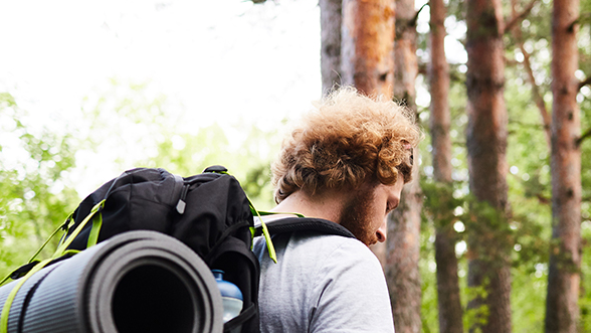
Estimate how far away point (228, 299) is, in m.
1.256
